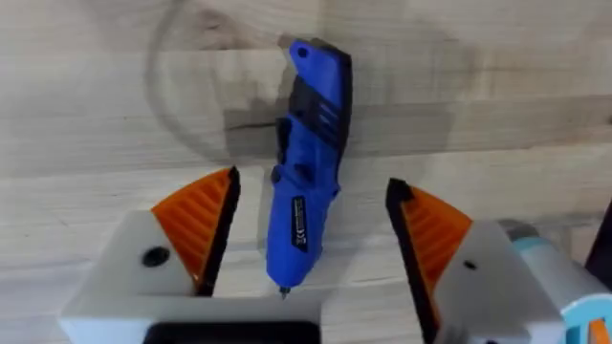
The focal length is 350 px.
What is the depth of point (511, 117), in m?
0.300
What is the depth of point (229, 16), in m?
0.243
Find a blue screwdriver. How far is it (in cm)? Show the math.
Location: (313, 125)
Endpoints: (276, 164), (336, 174)
Span in pixels = √((336 - 276)² + (174 - 164)²) = 61 px
Real span ≈ 4.6 cm
Depth = focal length · real span / span in pixels = 350 · 4.6 / 61 = 26.4 cm
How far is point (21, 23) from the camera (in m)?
0.231
